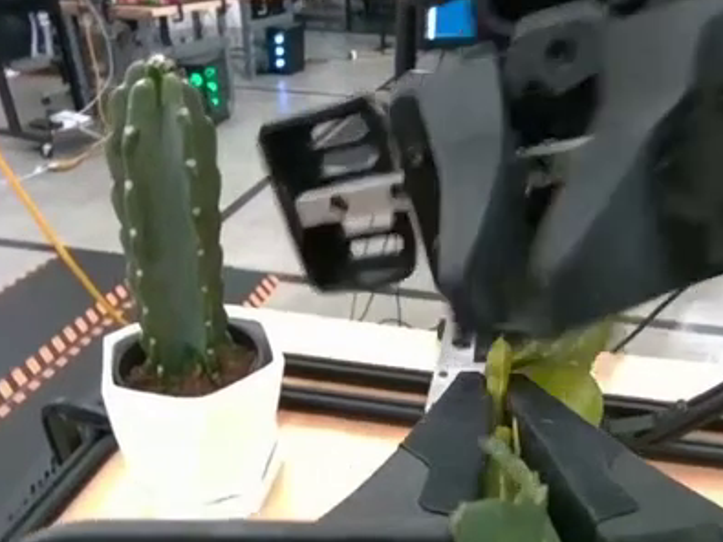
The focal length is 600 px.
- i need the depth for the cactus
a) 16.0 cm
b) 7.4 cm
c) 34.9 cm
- c
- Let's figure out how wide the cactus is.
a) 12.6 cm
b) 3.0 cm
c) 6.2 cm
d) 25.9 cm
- c
